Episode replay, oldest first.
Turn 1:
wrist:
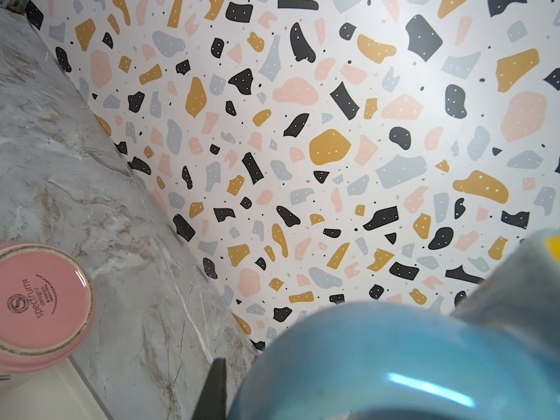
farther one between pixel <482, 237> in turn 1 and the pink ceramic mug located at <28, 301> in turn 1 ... pixel <482, 237> in turn 1
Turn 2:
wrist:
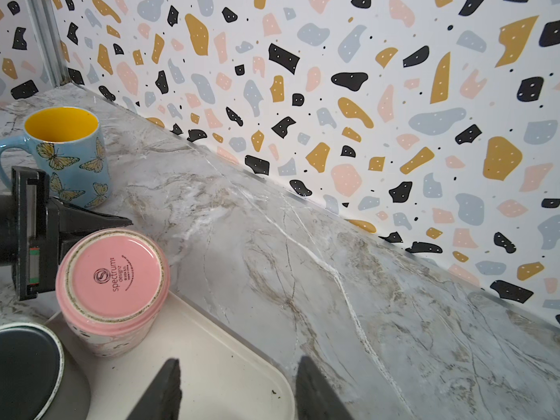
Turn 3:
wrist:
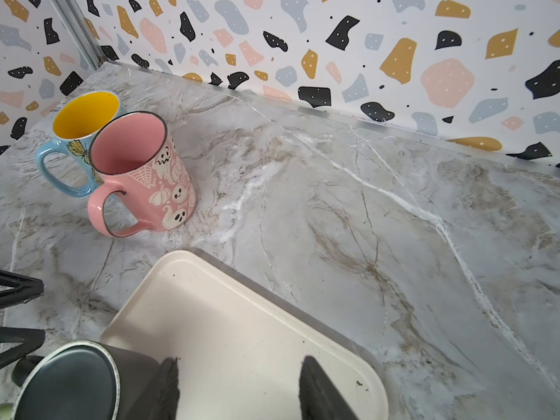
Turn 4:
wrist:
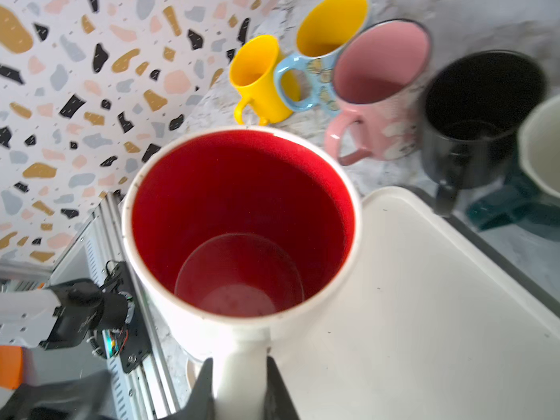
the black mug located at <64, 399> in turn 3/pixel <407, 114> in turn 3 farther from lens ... pixel <407, 114> in turn 3
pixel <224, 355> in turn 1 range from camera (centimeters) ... 47
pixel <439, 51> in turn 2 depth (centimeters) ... 39
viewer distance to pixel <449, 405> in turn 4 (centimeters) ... 27
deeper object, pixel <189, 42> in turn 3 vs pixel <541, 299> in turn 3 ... pixel <189, 42> in turn 3
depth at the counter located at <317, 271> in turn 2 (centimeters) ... 43
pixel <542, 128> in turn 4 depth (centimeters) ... 22
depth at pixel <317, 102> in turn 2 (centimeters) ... 47
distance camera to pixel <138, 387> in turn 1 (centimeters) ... 30
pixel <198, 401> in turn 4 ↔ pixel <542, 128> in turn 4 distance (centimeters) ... 27
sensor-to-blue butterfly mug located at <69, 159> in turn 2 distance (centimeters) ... 30
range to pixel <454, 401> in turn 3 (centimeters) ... 25
